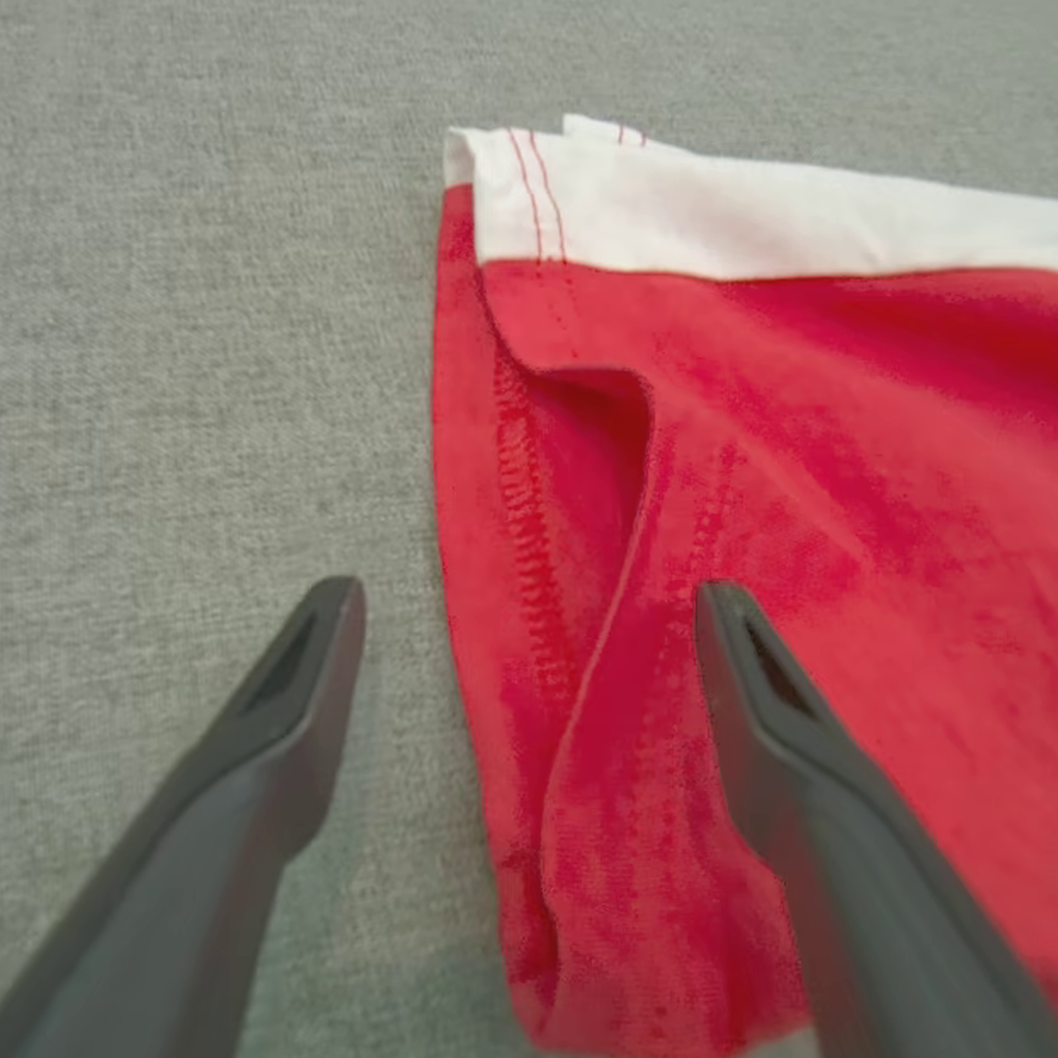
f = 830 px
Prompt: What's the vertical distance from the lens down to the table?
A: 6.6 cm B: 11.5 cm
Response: B

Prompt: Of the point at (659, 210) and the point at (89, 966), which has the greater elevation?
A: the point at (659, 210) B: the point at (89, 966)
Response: B

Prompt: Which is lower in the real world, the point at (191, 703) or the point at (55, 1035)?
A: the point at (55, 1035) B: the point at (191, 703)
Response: B

